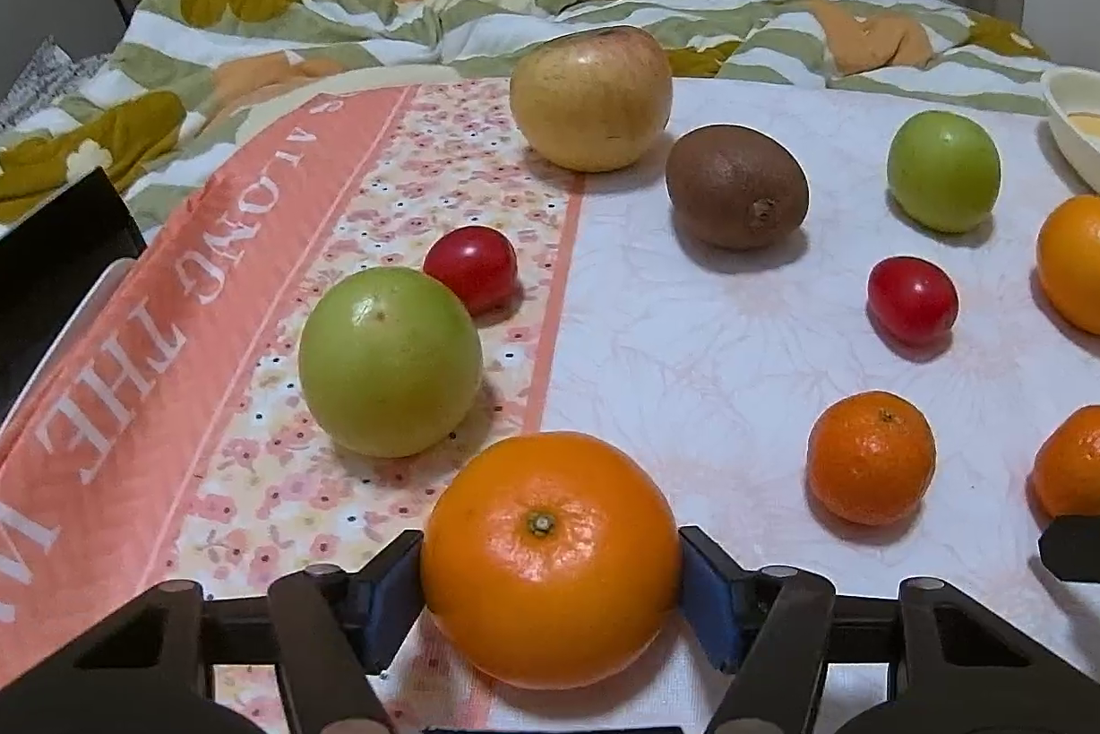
**How wide is the large orange located at (550,546), for grasping purposes, in m? Roughly is fine.**
0.05

**Which lies at a shorter distance from the camera: the cream plate located at (1072,89) or the large orange located at (550,546)?**
large orange

